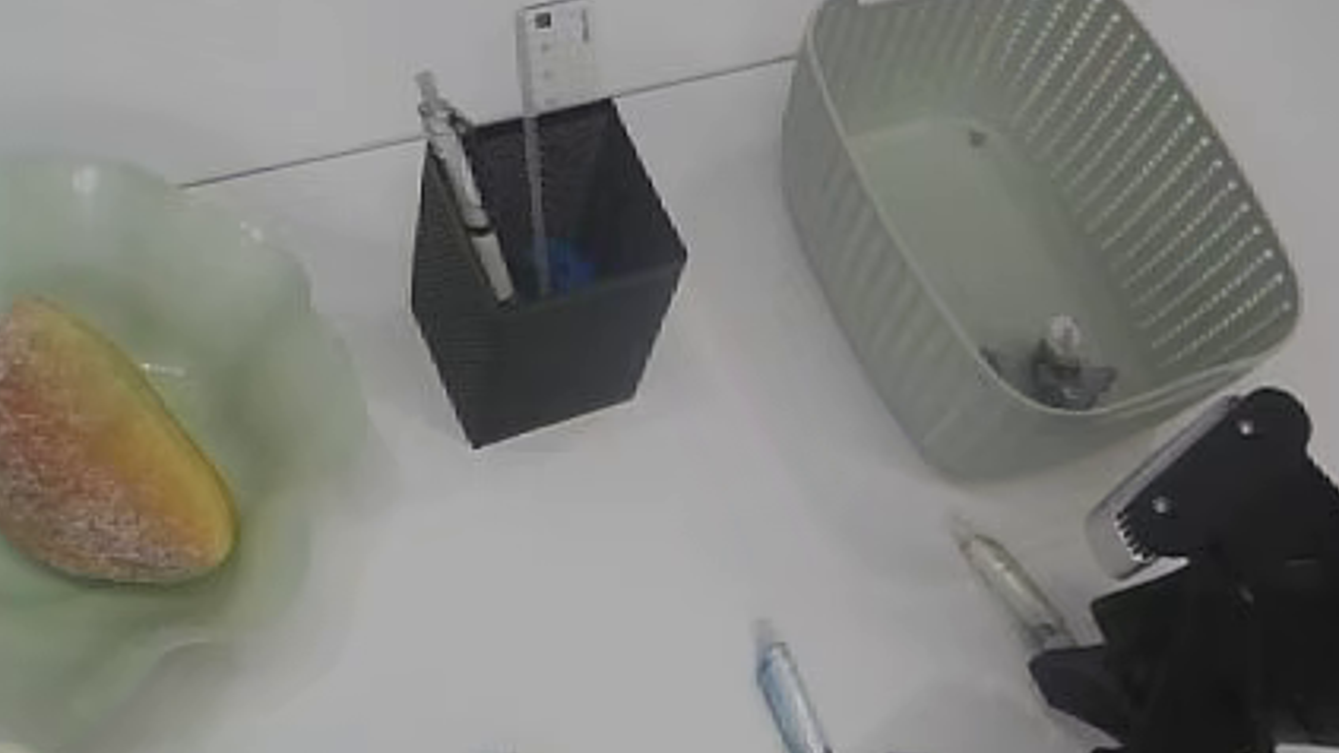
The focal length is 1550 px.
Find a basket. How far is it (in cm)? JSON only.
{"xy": [1005, 166], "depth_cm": 74.4}
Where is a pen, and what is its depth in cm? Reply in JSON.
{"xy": [808, 751], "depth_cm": 58.6}
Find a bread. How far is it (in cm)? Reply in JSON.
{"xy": [90, 476], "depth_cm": 51.6}
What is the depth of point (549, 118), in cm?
56.7
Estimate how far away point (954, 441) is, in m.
0.633
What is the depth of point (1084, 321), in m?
0.714
